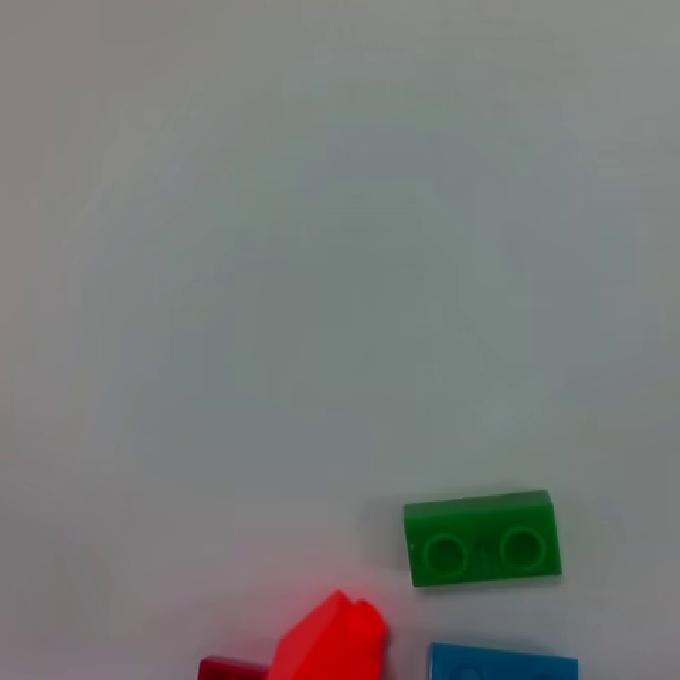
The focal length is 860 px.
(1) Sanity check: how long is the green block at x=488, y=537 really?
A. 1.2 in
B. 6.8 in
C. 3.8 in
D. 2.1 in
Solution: A. 1.2 in
